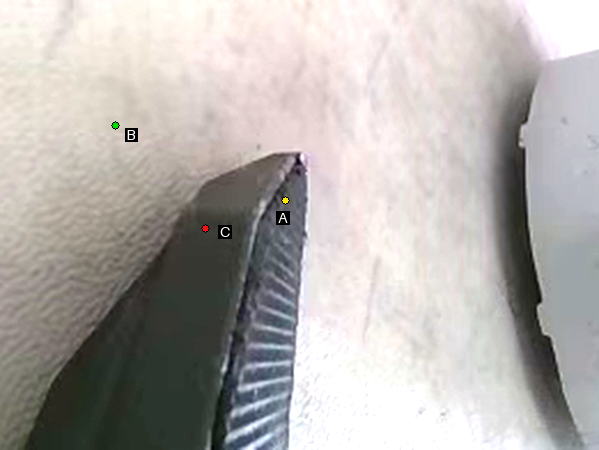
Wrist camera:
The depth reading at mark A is 0.095 metres.
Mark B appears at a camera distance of 0.078 metres.
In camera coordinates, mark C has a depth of 0.084 metres.
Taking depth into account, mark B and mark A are 0.023 metres apart.
